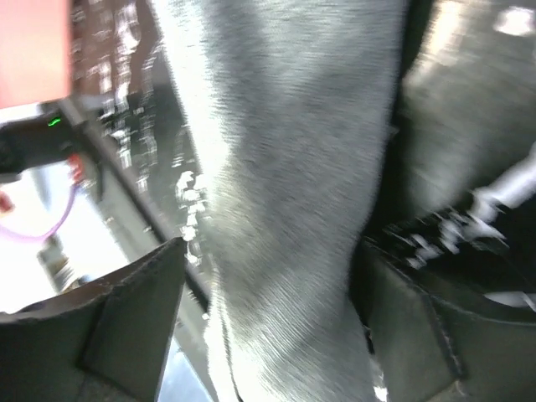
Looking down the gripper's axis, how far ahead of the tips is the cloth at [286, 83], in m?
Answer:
0.021 meters
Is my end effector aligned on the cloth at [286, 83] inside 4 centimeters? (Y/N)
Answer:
N
